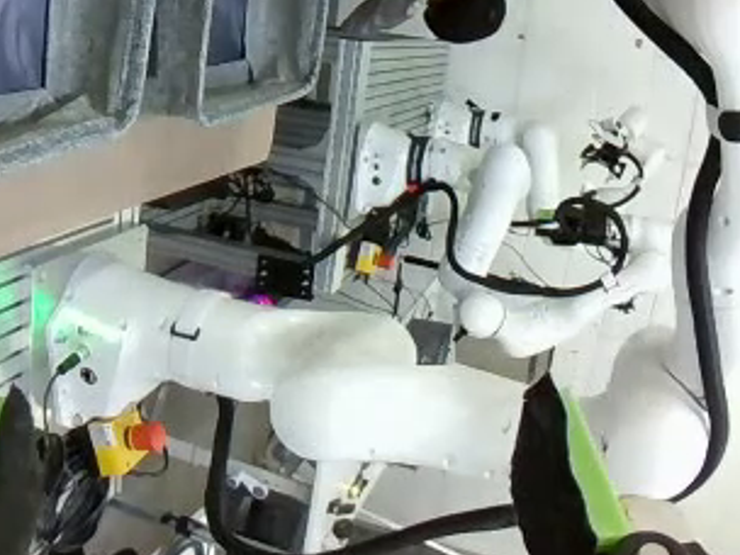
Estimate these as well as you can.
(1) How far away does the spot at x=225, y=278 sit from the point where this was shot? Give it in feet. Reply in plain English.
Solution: About 7.8 feet from the camera.
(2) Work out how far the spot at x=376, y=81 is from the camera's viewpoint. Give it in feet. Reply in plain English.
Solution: About 7.0 feet from the camera.
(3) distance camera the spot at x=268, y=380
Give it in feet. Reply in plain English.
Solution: That's 3.1 feet.
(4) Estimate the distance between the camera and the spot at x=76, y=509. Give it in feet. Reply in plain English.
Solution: It's about 3.6 feet away.
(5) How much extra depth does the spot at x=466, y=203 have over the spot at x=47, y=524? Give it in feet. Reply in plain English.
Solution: It's 3.4 feet farther away.
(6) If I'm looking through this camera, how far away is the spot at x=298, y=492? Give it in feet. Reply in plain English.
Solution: Its depth is about 7.7 feet.
